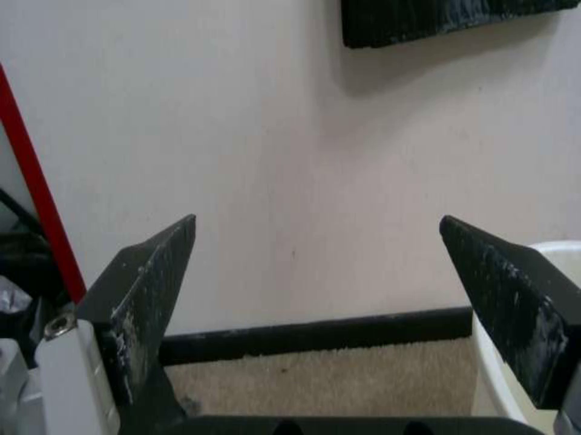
How far away does point (298, 345) sit from the point where this was shot? Measure in inches. Digits only.
22.7
How far is point (492, 289) from me, looking through this camera? Measure in inches. Digits only.
3.7
How far apart, point to point, are point (429, 210) and point (328, 148)? Measure in inches. Digits only.
7.4
what is distance of point (328, 148) to the camera
Measure in inches. Digits only.
17.3
What's the range from the camera to point (336, 359)? Measure in inches. Digits only.
22.2
How far back from the lens is point (305, 41)? Measure in inches. Digits only.
15.2
How far into the scene is point (429, 210), counting from the camera? Measure in inches. Digits only.
18.9
